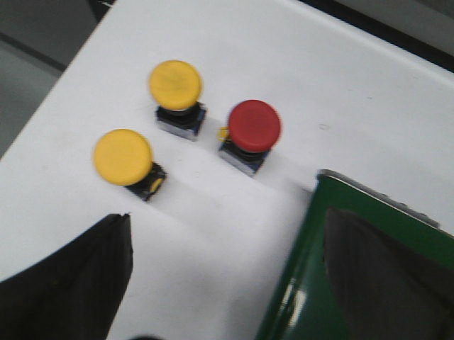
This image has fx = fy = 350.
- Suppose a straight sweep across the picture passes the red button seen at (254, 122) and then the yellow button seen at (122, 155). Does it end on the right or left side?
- Left
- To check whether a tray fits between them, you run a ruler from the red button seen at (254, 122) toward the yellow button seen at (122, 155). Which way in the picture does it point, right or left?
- Left
